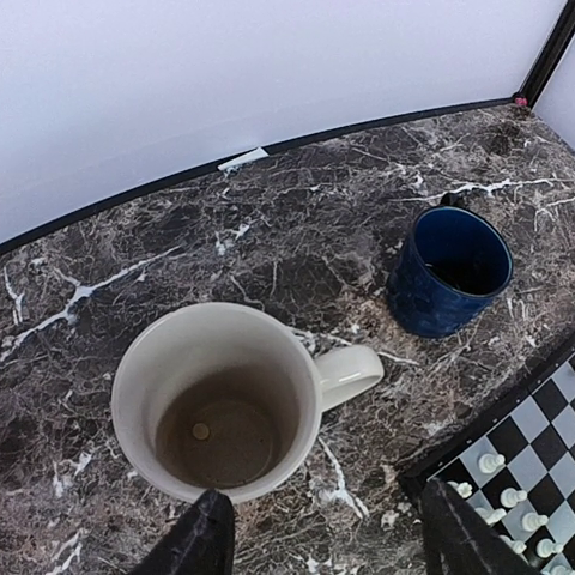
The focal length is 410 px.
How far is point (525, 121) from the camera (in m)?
0.60
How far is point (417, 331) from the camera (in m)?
0.35
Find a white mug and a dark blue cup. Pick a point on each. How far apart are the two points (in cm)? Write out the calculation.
White mug: pixel (222, 395), depth: about 28.3 cm
Dark blue cup: pixel (453, 268), depth: about 37.0 cm
Offset in the image plane: about 21.6 cm
Depth offset = 37.0 - 28.3 = 8.7 cm
Straight-line distance = sqrt(offset in the image plane^2 + depth offset^2) = sqrt(21.6^2 + 8.7^2) = 23.3 cm
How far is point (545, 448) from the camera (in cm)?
29.9
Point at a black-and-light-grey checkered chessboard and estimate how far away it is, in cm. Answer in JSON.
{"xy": [567, 455], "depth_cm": 29.7}
